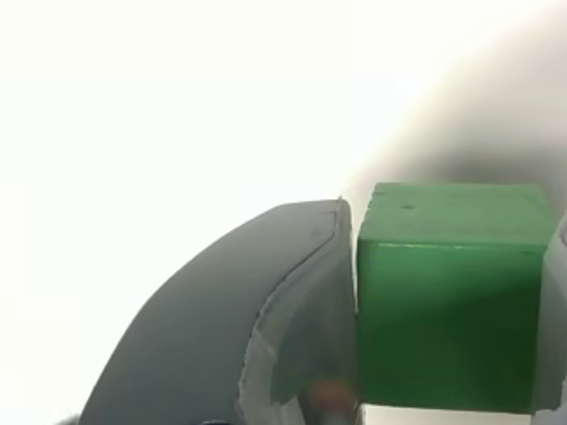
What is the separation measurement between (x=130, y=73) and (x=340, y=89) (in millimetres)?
72

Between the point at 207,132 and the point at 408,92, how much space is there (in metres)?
0.07

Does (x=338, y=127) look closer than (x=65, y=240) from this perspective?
Yes

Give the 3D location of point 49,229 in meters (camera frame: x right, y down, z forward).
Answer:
(-0.087, 0.007, 0.263)

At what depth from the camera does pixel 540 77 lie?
0.729ft

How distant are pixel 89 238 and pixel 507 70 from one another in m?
0.16

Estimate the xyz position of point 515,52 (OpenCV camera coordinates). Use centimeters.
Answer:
(7.7, -5.2, 22.1)

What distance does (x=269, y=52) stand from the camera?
232 millimetres

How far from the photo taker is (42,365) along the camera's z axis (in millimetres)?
282

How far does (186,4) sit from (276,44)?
3.2 cm

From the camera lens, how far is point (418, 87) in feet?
0.75

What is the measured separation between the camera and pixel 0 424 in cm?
29.4

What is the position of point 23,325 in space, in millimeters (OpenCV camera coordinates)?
(-103, 45, 277)

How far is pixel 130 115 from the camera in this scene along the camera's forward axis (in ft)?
0.81

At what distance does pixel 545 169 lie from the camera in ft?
0.76

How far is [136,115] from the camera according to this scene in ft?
0.80

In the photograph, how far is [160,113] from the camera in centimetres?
24.4

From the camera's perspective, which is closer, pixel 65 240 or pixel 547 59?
pixel 547 59

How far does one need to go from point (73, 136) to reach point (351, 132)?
98 mm

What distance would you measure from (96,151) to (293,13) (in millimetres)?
86
